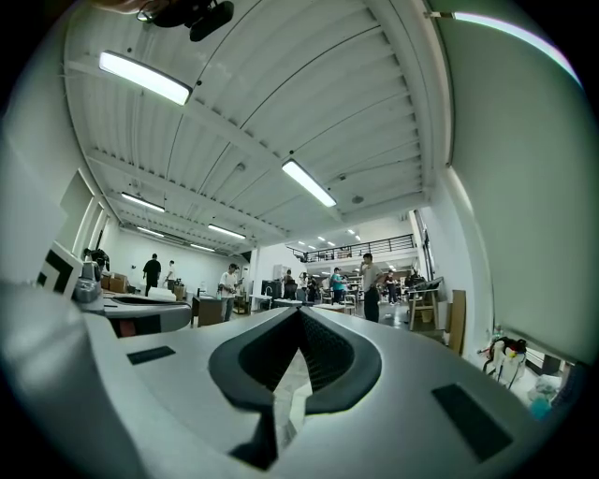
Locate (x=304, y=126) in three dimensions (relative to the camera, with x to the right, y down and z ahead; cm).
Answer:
(6.3, -131.1, 142.3)

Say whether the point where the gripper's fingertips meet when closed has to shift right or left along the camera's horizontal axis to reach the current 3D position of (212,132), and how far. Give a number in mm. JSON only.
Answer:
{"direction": "left", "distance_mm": 1105}

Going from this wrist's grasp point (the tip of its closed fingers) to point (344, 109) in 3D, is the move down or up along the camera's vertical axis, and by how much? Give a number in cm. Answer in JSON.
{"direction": "up", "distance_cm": 143.9}

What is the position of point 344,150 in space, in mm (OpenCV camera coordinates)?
(620, -1194, 1704)

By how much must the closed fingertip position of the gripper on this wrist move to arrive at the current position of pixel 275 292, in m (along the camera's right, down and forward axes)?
(-0.813, 1.845, 4.604)

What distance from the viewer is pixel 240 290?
16.679ft

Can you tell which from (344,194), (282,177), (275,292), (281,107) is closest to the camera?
(281,107)

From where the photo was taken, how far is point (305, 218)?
3662 millimetres

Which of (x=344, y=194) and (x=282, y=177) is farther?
(x=344, y=194)

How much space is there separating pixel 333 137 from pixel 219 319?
147.72 inches

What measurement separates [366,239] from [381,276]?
2935 mm

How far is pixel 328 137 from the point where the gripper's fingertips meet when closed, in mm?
1985

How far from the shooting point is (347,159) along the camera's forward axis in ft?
6.065

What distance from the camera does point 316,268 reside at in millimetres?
5245

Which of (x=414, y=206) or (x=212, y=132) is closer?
(x=212, y=132)

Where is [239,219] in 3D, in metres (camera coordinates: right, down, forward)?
(-1.546, -0.474, 3.472)

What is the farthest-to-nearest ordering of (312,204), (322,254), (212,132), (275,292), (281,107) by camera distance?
(322,254) → (275,292) → (312,204) → (212,132) → (281,107)

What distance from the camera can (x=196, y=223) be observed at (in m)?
4.015

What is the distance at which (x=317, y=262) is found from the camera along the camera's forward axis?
526.3cm

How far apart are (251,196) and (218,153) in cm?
113.8

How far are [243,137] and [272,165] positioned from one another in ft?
1.787

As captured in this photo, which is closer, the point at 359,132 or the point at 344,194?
the point at 359,132

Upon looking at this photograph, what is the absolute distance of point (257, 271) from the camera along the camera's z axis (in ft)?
15.540

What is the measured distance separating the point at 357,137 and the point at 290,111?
0.871 metres

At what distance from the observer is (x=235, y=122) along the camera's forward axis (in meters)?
1.323

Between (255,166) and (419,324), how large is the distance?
4380 millimetres

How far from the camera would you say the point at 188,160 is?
1.787 metres
